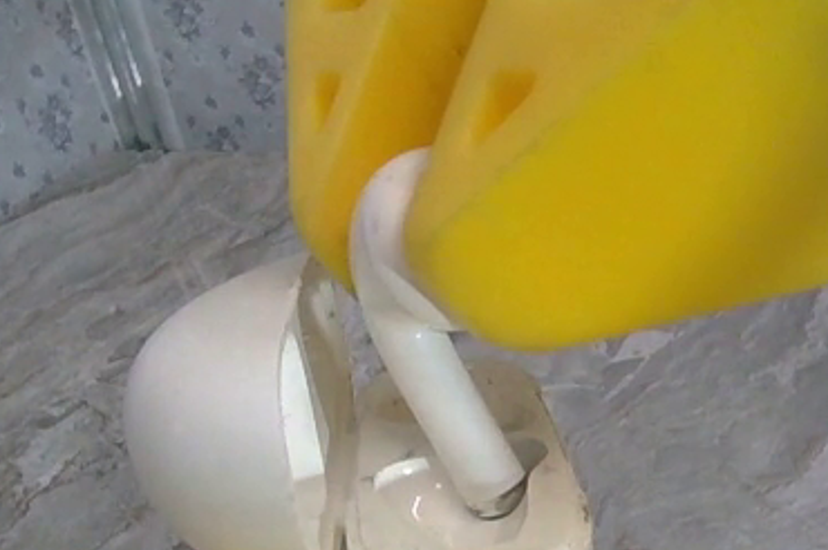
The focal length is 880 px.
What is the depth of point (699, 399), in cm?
40.0
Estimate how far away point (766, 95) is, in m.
0.06
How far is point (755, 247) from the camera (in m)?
0.06
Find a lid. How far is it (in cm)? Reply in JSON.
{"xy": [238, 387], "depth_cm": 6.5}
